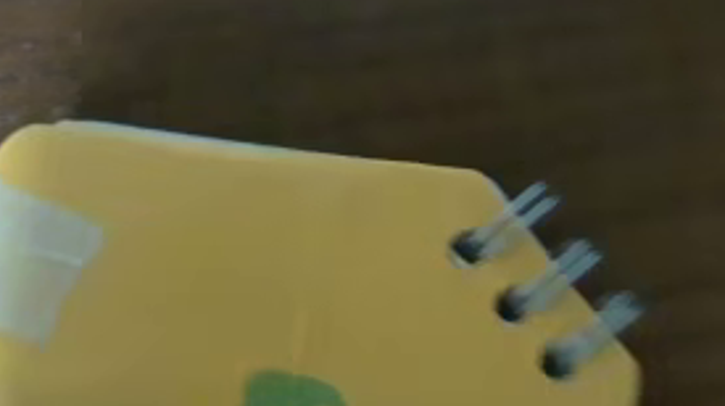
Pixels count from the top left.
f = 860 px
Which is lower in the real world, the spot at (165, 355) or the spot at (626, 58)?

the spot at (626, 58)

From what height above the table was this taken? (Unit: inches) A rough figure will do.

5in

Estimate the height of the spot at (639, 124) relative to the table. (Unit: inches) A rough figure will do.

0in

